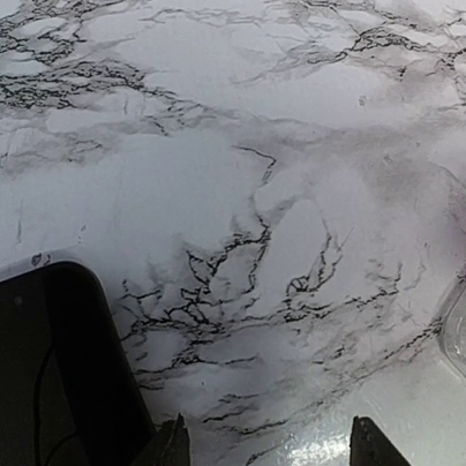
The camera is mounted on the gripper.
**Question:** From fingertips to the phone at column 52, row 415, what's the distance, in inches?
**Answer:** Looks like 2.8 inches.

